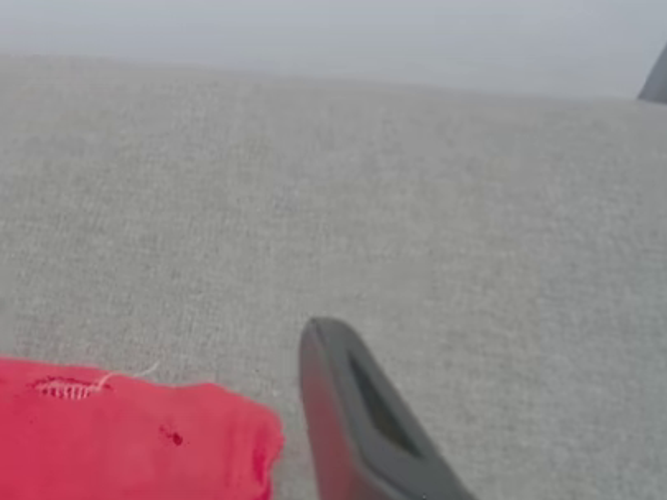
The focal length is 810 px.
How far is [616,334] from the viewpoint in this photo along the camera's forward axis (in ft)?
1.038

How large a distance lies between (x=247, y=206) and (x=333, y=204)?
0.035 m

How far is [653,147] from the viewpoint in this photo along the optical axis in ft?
1.314

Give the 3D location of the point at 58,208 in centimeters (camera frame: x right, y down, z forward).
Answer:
(-10.9, -1.6, 31.2)

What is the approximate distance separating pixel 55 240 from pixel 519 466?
0.176 m

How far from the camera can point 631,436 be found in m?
0.289

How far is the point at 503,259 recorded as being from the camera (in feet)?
1.089

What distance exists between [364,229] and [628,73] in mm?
348

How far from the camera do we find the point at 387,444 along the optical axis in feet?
0.303

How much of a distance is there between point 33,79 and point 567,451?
0.909 feet

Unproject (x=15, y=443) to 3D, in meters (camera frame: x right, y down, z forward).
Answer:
(-0.095, 0.060, 0.234)

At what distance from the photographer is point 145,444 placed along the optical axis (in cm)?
23.7

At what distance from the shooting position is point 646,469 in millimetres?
282

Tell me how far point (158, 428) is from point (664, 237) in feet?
0.714

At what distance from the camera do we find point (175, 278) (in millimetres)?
297

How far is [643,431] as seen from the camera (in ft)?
0.955

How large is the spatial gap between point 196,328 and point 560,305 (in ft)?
0.428

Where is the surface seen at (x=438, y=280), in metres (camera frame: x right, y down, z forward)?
(0.036, 0.011, 0.318)
